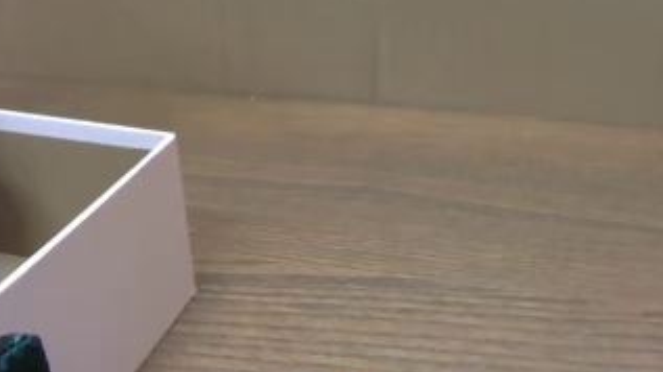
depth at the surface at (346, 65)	627 mm
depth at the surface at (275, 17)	619 mm
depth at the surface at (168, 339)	378 mm
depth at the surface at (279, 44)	632 mm
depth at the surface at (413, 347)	368 mm
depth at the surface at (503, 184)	515 mm
